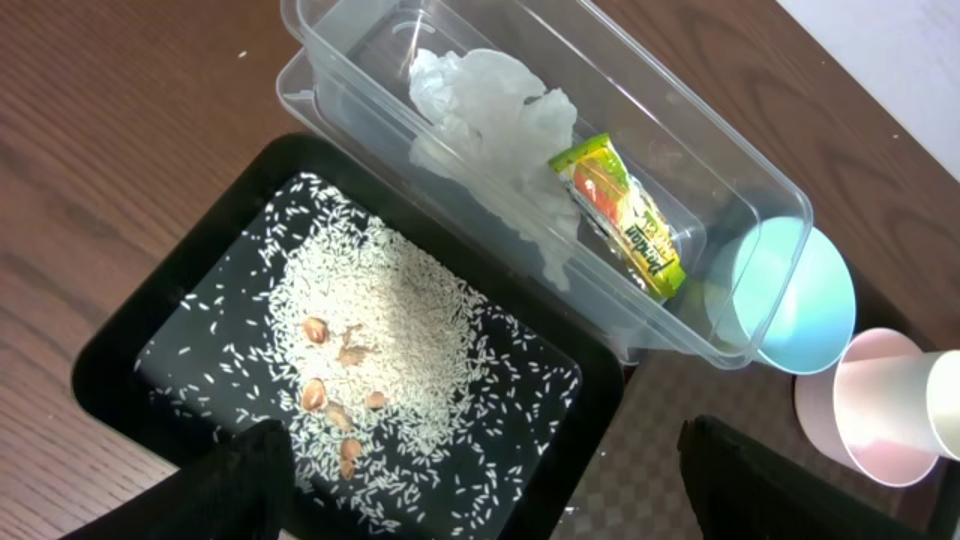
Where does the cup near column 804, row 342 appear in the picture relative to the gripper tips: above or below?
above
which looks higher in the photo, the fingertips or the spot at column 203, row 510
the fingertips
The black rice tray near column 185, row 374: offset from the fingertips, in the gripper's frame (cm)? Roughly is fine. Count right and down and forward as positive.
[-17, 11, 16]
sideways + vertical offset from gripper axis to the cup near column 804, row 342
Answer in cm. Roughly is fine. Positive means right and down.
[26, 15]
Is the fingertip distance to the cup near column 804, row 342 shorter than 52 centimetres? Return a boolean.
true
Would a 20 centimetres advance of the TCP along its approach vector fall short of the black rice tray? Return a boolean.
false
